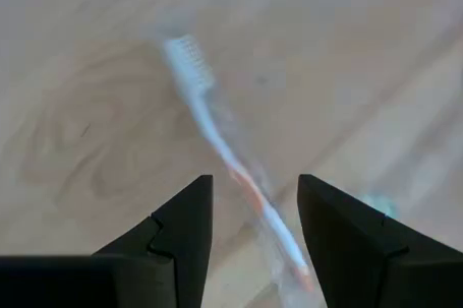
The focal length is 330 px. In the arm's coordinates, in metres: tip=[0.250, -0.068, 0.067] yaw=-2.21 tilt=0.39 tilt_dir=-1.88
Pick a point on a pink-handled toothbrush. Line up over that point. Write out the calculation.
Pink-handled toothbrush: at (212, 125)
Where the gripper would land: (193, 135)
Gap right in the image ≈ 0.010 m
Gap up in the image ≈ 0.005 m
Image right, in the arm's axes = (cos(yaw), sin(yaw)) = (cos(-2.21), sin(-2.21)) = (-0.597, -0.803)
Image up, in the arm's axes = (-sin(yaw), cos(yaw)) = (0.803, -0.597)
Move = gap right × image right + gap up × image up = 0.010 × (-0.597, -0.803) + 0.005 × (0.803, -0.597) = (-0.002, -0.011) m
New position = tip + move = (0.250, -0.068) + (-0.002, -0.011) = (0.248, -0.079) m
Distance to move = √((-0.002)² + (-0.011)²) = 0.011 m
Lined up before the move (within 0.02 m)? 0.011 < 0.02, so yes
